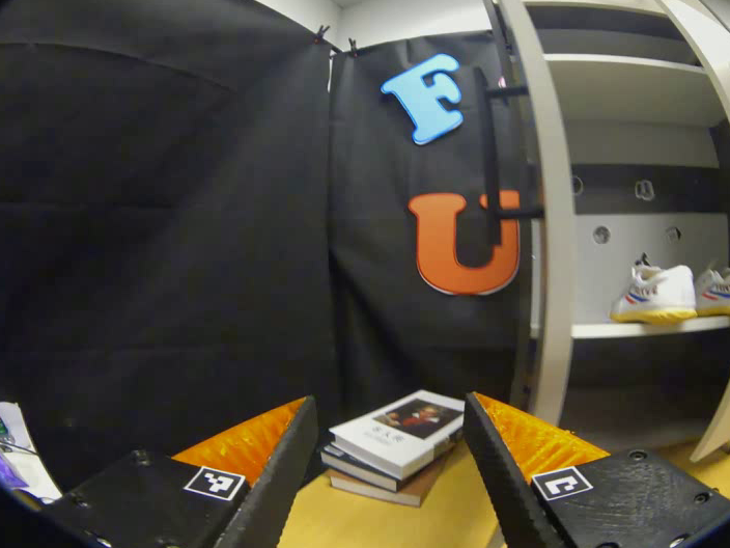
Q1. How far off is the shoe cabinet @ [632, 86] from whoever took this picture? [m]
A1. 0.317

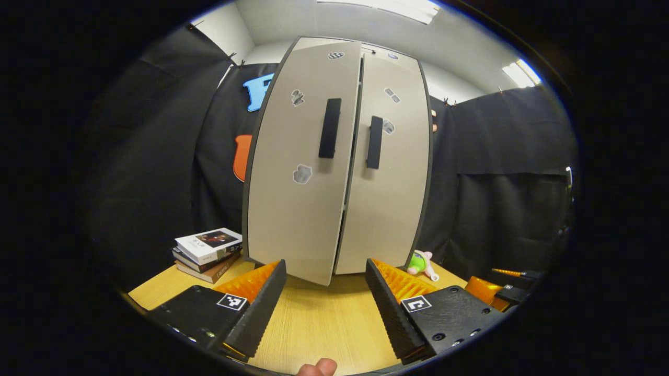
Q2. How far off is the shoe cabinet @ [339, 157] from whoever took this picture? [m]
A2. 0.303

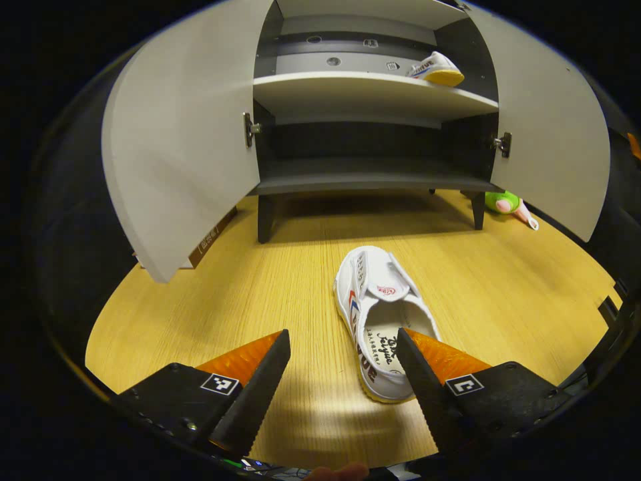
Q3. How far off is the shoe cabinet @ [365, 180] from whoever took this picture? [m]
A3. 0.309

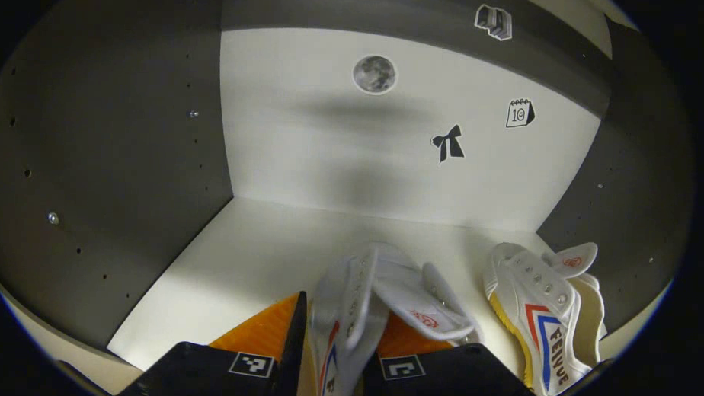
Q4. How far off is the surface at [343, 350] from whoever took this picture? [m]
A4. 0.084

